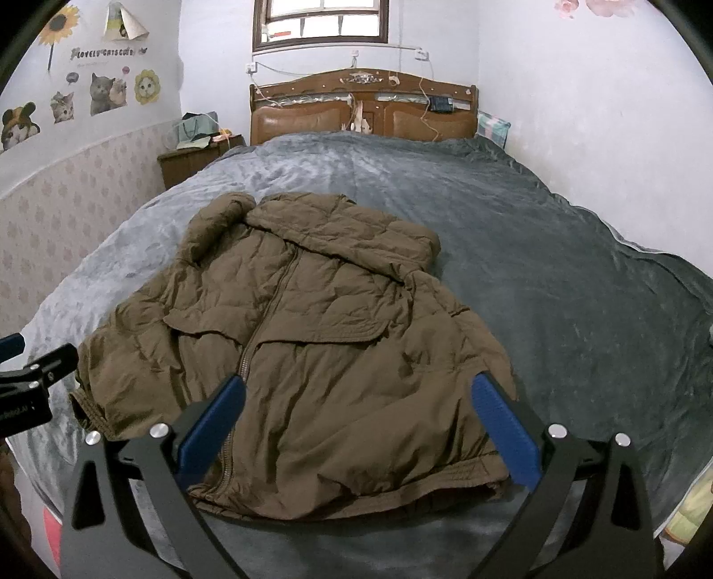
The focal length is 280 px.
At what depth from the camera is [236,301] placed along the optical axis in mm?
357

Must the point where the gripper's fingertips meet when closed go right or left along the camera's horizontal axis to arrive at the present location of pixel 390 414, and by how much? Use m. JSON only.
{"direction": "right", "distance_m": 0.027}

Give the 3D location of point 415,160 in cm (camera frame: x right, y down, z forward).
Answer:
(30.1, -69.8, 129.7)

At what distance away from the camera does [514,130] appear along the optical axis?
1295 mm

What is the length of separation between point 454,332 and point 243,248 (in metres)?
0.405

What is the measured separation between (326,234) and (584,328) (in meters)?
0.517

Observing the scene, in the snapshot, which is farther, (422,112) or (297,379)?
(422,112)

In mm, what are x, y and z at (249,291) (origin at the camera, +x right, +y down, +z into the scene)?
(-157, -3, 377)

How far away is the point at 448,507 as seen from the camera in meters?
0.194

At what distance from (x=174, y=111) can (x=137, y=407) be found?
2538 millimetres

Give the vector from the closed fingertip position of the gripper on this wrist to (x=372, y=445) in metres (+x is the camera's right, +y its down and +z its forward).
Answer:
(0.010, 0.079, 0.058)

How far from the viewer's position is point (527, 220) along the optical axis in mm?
733

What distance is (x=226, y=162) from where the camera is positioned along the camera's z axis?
1.317 m

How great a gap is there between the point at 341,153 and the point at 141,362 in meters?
1.394

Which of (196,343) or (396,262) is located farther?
(396,262)

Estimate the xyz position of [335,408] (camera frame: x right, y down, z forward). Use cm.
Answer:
(-2.0, 10.4, 23.3)

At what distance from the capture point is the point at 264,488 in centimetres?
18.0

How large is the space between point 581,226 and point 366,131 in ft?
5.258

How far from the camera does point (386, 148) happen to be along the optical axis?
147.8cm

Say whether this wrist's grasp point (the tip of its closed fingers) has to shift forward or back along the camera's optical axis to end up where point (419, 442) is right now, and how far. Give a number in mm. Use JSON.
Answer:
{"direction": "forward", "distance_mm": 54}

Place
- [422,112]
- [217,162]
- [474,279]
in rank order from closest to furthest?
[474,279] < [217,162] < [422,112]

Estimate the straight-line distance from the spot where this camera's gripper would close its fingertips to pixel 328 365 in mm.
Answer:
148

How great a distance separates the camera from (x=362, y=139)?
1571 millimetres

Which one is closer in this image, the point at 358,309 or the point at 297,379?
the point at 297,379

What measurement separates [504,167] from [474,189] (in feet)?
2.029

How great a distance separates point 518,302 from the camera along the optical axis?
433 millimetres

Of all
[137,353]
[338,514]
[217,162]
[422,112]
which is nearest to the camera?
[338,514]
